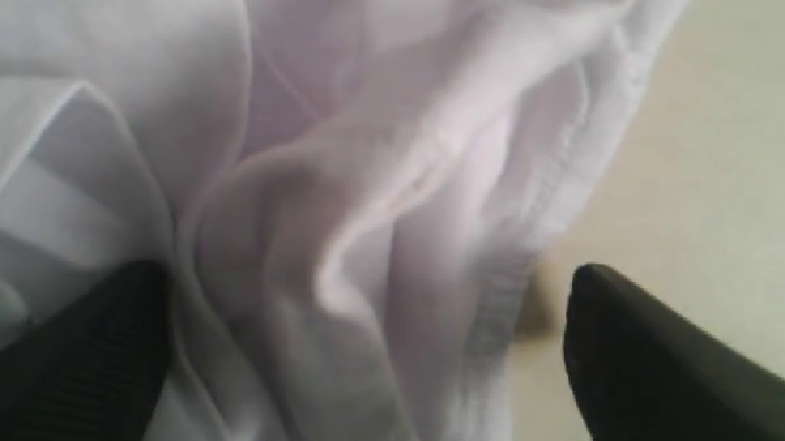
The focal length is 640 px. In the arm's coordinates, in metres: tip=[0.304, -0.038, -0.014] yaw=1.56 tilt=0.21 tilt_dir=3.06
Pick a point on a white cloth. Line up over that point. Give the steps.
White cloth: pixel (328, 77)
Spot straight below the gripper: (362, 301)
Offset right in the image ≈ -0.007 m
Offset up in the image ≈ 0.042 m
Image right, in the arm's axes = (cos(yaw), sin(yaw)) = (cos(1.56), sin(1.56)) = (0.011, 1.000)
Image up, in the arm's axes = (-sin(yaw), cos(yaw)) = (-1.000, 0.011)
Move = offset right × image right + offset up × image up = -0.007 × (0.011, 1.000) + 0.042 × (-1.000, 0.011) = (-0.042, -0.007) m
New position = tip + move = (0.304, -0.038) + (-0.042, -0.007) = (0.262, -0.045) m
Distance to move = √((-0.042)² + (-0.007)²) = 0.043 m
Lined up already (within 0.02 m)? 0.043 ≥ 0.02, so no
